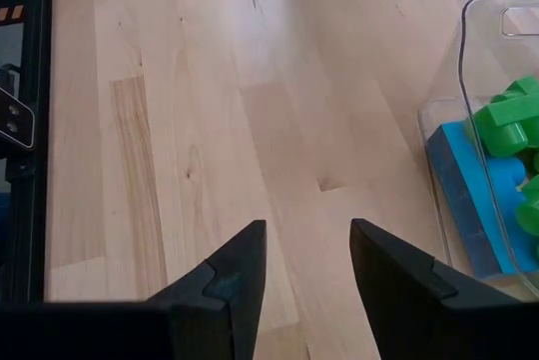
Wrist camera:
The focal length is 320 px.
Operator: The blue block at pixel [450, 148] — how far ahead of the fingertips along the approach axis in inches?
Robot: 6.5 inches
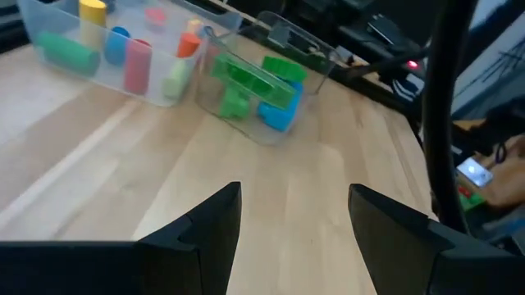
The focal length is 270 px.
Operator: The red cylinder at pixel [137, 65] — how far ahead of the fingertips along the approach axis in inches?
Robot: 9.6 inches
